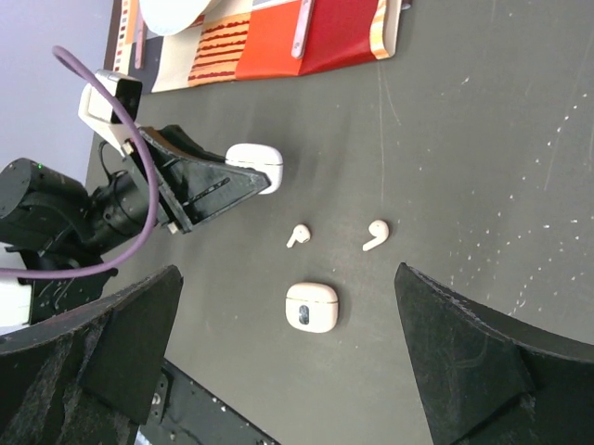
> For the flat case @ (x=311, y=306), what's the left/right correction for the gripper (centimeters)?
1.7 cm right.
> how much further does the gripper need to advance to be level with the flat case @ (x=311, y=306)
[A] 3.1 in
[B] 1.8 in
A
